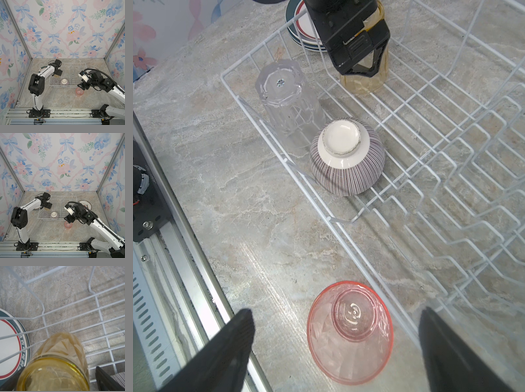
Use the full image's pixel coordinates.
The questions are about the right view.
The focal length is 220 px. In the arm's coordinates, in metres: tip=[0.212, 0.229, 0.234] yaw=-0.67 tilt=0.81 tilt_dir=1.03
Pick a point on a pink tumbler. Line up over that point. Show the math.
Pink tumbler: at (350, 339)
Spot straight below the gripper: (355, 291)
Offset right in the picture ≈ -0.008 m
Offset up in the picture ≈ -0.054 m
Picture right, in the arm's axes = (cos(yaw), sin(yaw)) = (cos(-0.67), sin(-0.67)) = (0.784, -0.621)
Picture up, in the arm's axes = (-sin(yaw), cos(yaw)) = (0.621, 0.784)
Move = offset right × picture right + offset up × picture up = -0.008 × (0.784, -0.621) + (-0.054) × (0.621, 0.784) = (-0.040, -0.037) m
New position = tip + move = (0.212, 0.229) + (-0.040, -0.037) = (0.172, 0.192) m
Length of the move = √((-0.040)² + (-0.037)²) = 0.054 m
Already lined up (within 0.02 m)? 0.054 ≥ 0.02, so no
